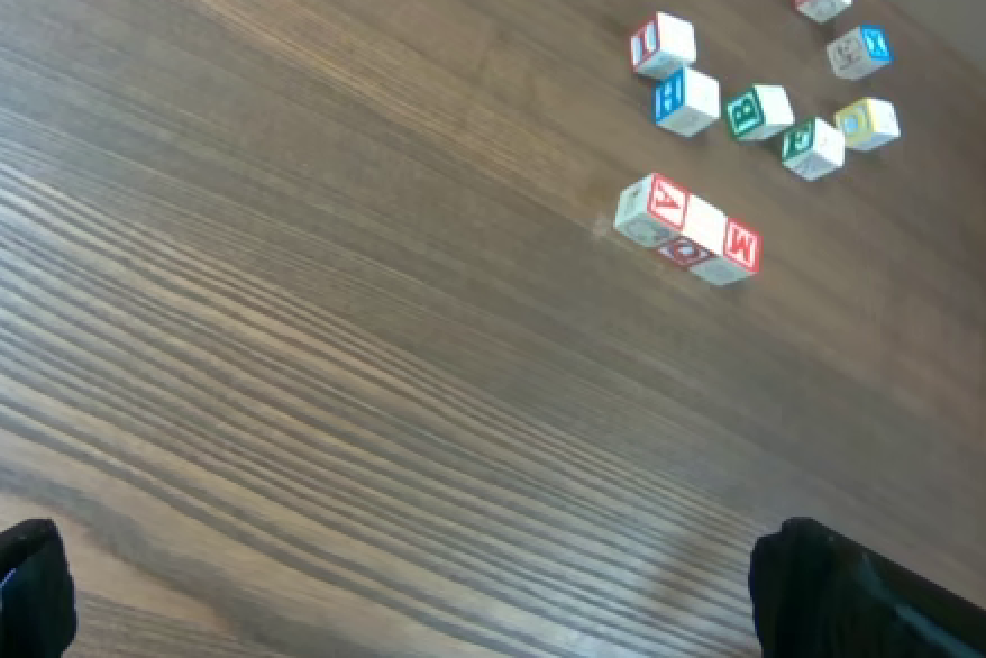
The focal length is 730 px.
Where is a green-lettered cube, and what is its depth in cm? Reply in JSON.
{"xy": [760, 108], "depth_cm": 49.4}
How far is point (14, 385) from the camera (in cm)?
29.7
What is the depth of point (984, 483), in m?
0.539
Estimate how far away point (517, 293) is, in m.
0.406
